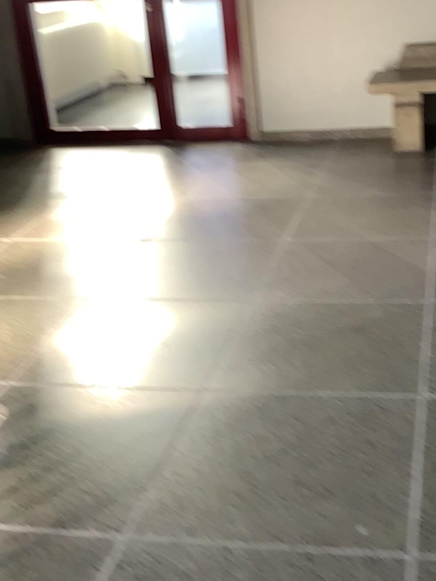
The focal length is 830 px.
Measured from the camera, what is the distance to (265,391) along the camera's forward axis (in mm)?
2651

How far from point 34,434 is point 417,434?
1129mm

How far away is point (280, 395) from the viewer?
8.59ft

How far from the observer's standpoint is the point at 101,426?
8.41 feet

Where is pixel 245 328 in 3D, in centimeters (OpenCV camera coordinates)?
(10, 14, 306)

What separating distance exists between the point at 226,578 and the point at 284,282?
166 centimetres

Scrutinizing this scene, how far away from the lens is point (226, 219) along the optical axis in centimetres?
420

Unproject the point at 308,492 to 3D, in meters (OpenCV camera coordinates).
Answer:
(0.23, 0.52, 2.15)

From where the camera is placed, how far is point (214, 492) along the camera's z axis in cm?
220

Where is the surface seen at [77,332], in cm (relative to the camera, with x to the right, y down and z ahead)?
(-52, 16, 317)

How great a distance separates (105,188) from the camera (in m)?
4.92

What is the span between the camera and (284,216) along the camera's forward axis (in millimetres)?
4173

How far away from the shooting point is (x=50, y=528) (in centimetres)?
215

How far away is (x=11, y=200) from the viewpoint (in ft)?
16.0
